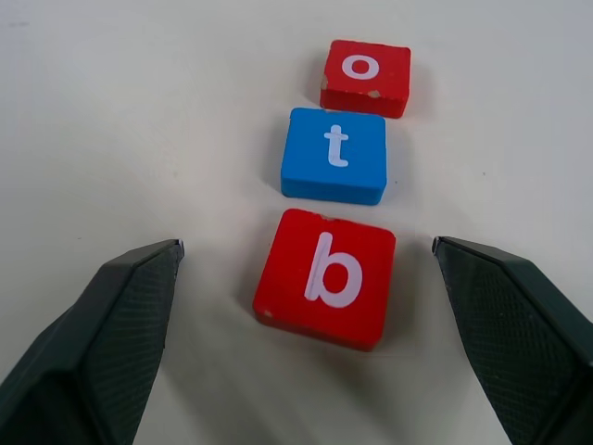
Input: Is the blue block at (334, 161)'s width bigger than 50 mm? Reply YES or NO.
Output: NO.
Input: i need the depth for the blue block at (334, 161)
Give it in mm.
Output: 109
